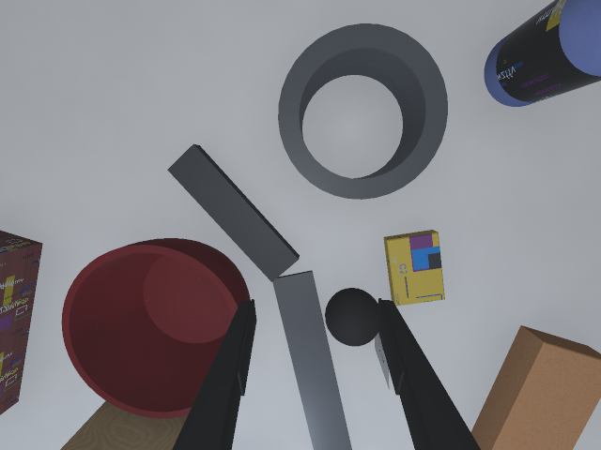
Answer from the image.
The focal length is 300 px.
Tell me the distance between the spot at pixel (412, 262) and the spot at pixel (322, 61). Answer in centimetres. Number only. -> 15.5
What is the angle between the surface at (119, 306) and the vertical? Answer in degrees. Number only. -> 15
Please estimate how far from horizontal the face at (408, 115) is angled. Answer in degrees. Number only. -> 90
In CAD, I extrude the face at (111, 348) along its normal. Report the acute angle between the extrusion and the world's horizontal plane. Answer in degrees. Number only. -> 7
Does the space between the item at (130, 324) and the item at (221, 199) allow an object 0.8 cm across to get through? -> Yes
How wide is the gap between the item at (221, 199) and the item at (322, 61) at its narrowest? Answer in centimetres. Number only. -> 4.6
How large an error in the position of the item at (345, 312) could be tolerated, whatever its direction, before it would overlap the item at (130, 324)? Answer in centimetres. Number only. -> 5.5
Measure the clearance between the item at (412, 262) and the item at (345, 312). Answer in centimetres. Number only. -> 1.4
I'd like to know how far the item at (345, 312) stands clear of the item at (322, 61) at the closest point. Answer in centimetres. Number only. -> 7.0
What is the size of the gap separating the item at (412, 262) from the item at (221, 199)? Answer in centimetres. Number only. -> 6.9
